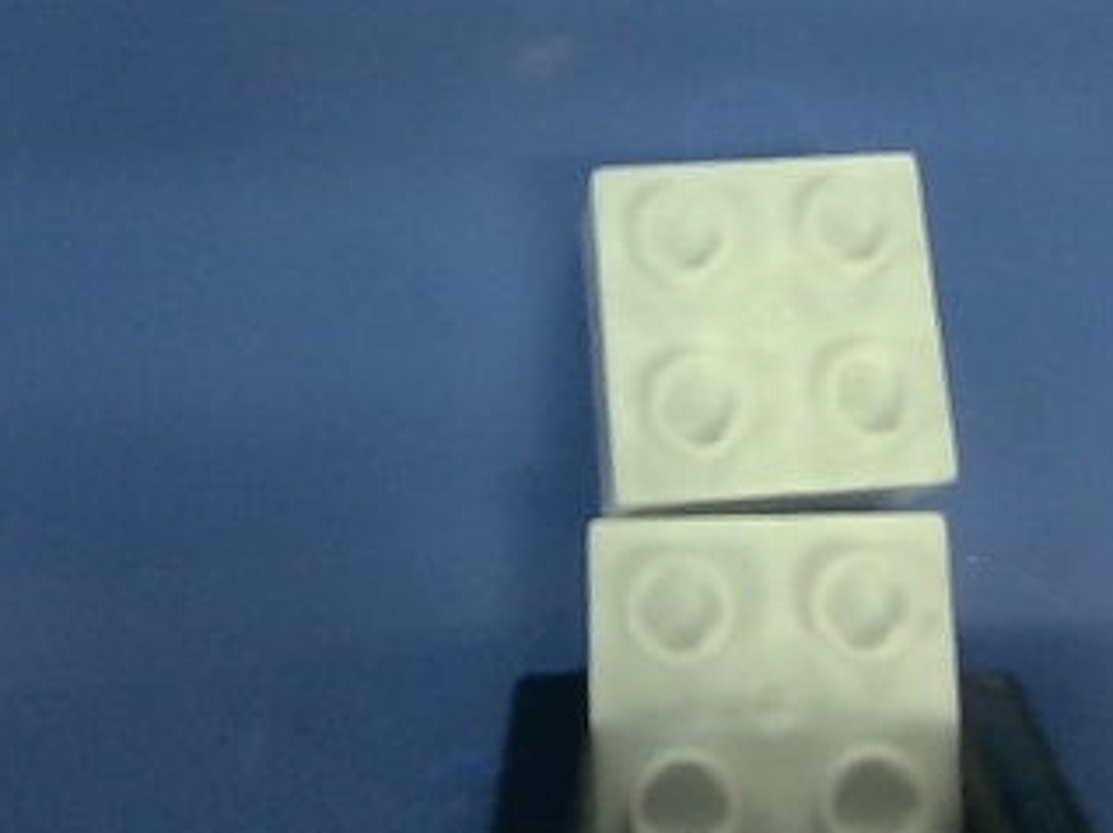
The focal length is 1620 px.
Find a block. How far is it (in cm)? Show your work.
Location: (775, 656)
Endpoints: (593, 711), (957, 704)
Apparent span = √((957 - 593)² + (711 - 704)²) = 364 px
Real span ≈ 3.2 cm
Depth = focal length × real span / apparent span = 1620 × 3.2 / 364 = 14.2 cm
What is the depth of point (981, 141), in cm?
18.0
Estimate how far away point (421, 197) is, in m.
0.17
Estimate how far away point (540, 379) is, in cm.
16.6
